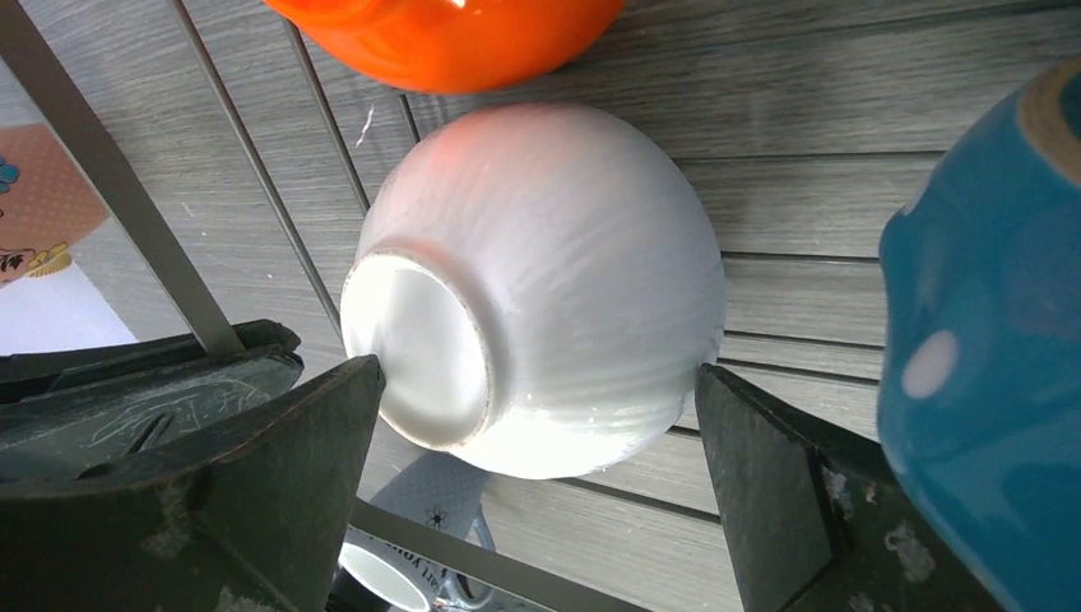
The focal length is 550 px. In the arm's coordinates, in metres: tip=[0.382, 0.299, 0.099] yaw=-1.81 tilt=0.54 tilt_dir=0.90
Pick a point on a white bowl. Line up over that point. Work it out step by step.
White bowl: pixel (534, 290)
Where the gripper would land: (532, 370)
Offset right in the image ≈ 0.004 m
Offset up in the image ≈ 0.032 m
Image right, in the arm's axes = (cos(yaw), sin(yaw)) = (cos(-1.81), sin(-1.81)) = (-0.237, -0.972)
Image up, in the arm's axes = (-sin(yaw), cos(yaw)) = (0.972, -0.237)
Move = offset right × image right + offset up × image up = 0.004 × (-0.237, -0.972) + 0.032 × (0.972, -0.237) = (0.030, -0.011) m
Target = tip + move = (0.382, 0.299) + (0.030, -0.011) = (0.412, 0.288) m
Distance to move = √(0.030² + (-0.011)²) = 0.032 m
Lined up to begin with (within 0.02 m)? 0.032 ≥ 0.02, so no
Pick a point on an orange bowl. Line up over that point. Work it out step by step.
Orange bowl: pixel (474, 58)
Where the gripper would land: (532, 370)
Offset right in the image ≈ -0.023 m
Offset up in the image ≈ 0.074 m
Image right, in the arm's axes = (cos(yaw), sin(yaw)) = (cos(-1.81), sin(-1.81)) = (-0.237, -0.972)
Image up, in the arm's axes = (-sin(yaw), cos(yaw)) = (0.972, -0.237)
Move = offset right × image right + offset up × image up = -0.023 × (-0.237, -0.972) + 0.074 × (0.972, -0.237) = (0.077, 0.005) m
Target = tip + move = (0.382, 0.299) + (0.077, 0.005) = (0.459, 0.304) m
Distance to move = √(0.077² + 0.005²) = 0.077 m
Lined up to begin with (within 0.02 m)? 0.077 ≥ 0.02, so no
